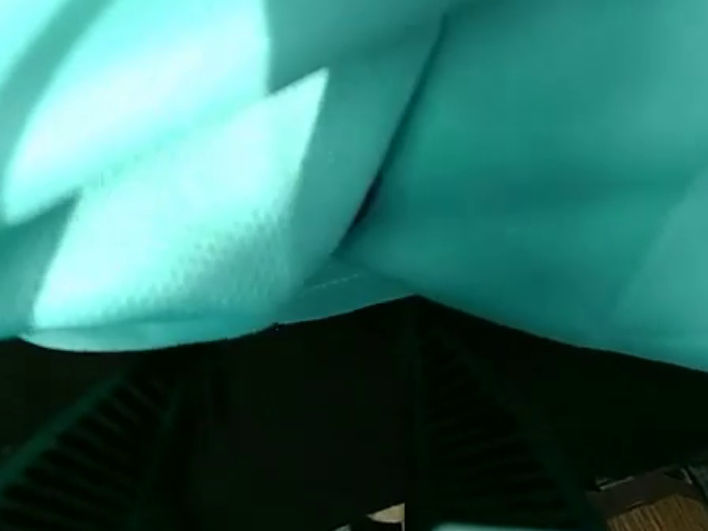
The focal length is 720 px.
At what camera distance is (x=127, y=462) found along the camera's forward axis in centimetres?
9.5

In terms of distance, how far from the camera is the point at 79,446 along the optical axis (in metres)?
0.095

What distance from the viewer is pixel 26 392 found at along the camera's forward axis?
15.9 cm

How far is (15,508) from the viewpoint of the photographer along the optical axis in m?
0.083
